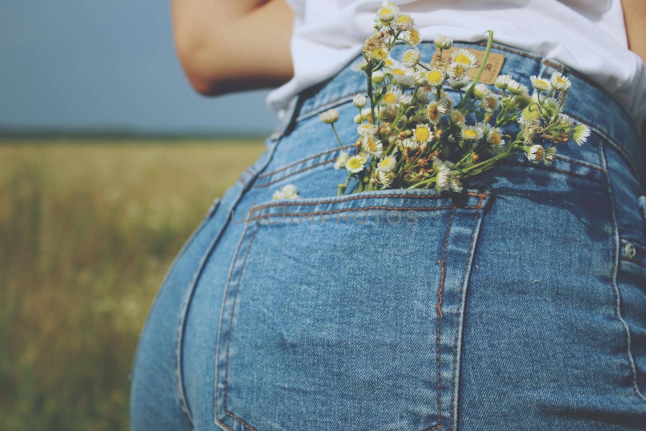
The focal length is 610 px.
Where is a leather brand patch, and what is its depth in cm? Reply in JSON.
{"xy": [488, 68], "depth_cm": 42.9}
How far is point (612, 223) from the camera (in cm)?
40.2
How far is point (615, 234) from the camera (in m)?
0.40
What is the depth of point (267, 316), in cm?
41.0
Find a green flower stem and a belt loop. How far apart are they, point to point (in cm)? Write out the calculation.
Green flower stem: at (481, 66), depth ≈ 39.8 cm
Belt loop: at (286, 119), depth ≈ 50.6 cm
Offset in the image plane ≈ 13.5 cm
Depth offset = 50.6 − 39.8 = 10.8 cm
Total distance = √(offset in the image plane² + depth offset²) = √(13.5² + 10.8²) = 17.3 cm
